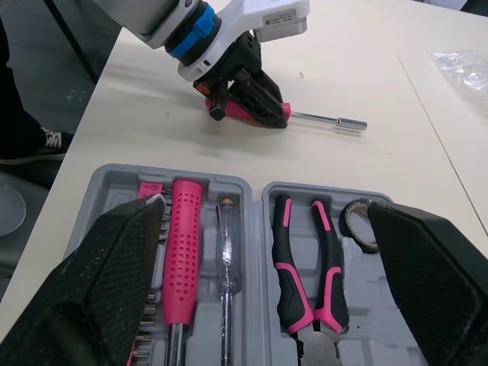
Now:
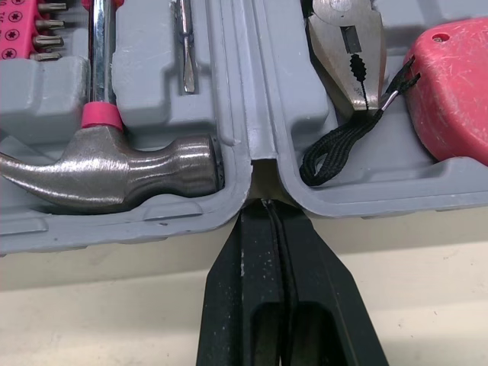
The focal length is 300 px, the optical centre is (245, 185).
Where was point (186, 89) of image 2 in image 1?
out of view
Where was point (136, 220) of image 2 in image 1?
out of view
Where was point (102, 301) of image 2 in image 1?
out of view
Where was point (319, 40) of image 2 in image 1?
out of view
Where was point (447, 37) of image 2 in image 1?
out of view
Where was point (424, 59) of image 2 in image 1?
out of view
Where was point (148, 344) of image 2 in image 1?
out of view
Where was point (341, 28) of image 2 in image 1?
out of view
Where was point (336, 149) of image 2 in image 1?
out of view
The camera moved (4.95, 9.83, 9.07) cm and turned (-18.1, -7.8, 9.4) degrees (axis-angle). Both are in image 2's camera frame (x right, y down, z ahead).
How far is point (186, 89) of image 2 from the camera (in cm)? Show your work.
Match in image 1: out of view, so can't triangulate
Depth by eye ≈ 10.1 cm
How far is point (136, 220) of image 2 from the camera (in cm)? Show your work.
Match in image 1: out of view, so can't triangulate
Depth by eye ≈ 8.4 cm
